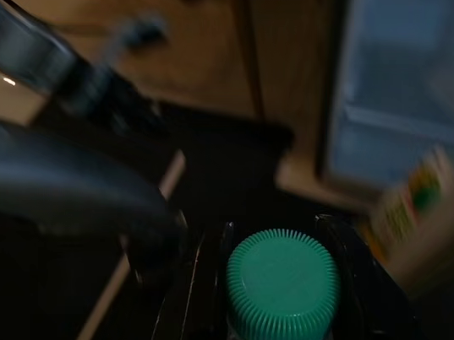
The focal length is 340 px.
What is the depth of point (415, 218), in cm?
33.4
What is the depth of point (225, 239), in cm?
8.8
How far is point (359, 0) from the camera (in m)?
0.472
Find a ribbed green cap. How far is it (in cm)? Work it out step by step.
Pixel: (282, 273)
Endpoints: (228, 293), (338, 293)
Span in the image = 338 - 228 = 110 px
True span ≈ 2.5 cm
Distance from the camera = focal length × true span / span in the image = 340 × 2.5 / 110 = 7.7 cm
